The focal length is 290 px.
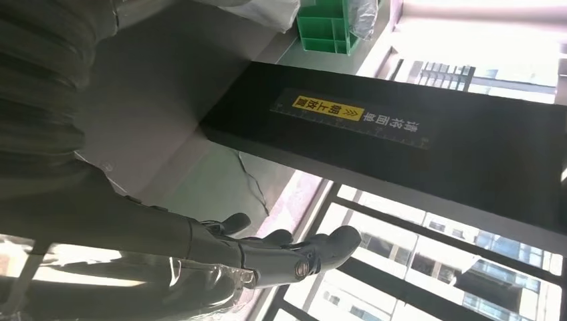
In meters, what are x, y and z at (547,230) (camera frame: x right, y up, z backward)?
(0.208, -0.052, -0.224)

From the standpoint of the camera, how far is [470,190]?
0.254m

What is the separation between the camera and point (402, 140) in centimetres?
30.0

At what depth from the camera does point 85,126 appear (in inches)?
10.60

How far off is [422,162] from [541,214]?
9.7 cm

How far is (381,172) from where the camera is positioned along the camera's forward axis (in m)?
0.285

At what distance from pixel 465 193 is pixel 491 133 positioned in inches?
2.98

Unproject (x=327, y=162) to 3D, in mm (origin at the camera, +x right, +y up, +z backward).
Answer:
(48, 2, -307)

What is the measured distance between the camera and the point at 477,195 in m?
0.250

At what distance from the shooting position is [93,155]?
282 mm

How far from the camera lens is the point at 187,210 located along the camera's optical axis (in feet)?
1.476

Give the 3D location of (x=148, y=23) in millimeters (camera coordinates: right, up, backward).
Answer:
(-139, 146, -296)

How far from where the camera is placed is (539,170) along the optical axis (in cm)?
24.9

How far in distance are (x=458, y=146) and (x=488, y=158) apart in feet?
0.089

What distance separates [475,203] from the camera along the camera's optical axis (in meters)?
0.247

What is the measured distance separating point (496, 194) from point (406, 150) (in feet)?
0.276
